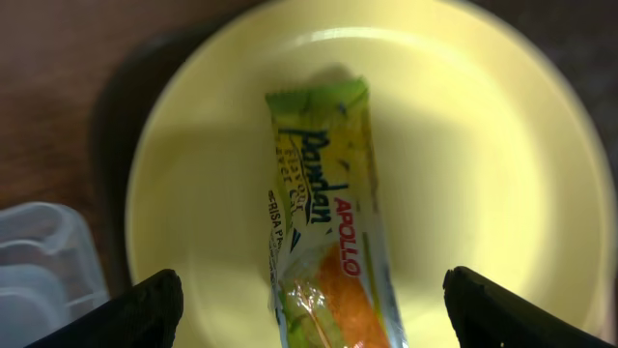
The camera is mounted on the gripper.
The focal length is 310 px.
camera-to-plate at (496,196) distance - 13.4 centimeters
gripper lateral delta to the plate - 8.0 centimeters right
